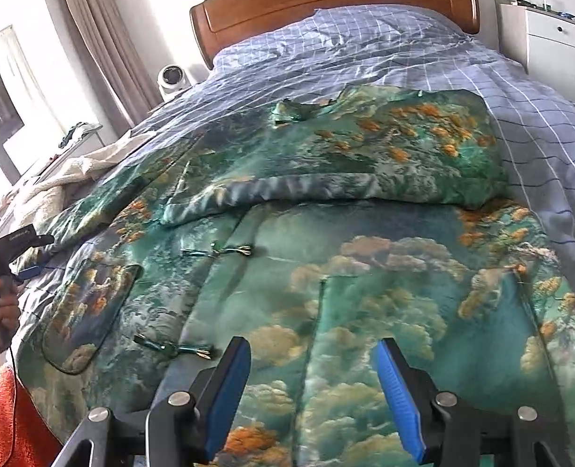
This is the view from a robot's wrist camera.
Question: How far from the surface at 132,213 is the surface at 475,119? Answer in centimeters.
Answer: 44.9

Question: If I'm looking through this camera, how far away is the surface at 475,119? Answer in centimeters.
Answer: 25.8

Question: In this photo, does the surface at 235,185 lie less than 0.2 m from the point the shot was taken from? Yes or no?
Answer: No.

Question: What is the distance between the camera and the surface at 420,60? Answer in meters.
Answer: 0.671

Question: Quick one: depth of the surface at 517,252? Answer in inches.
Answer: 6.3

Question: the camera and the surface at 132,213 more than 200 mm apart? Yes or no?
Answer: Yes.

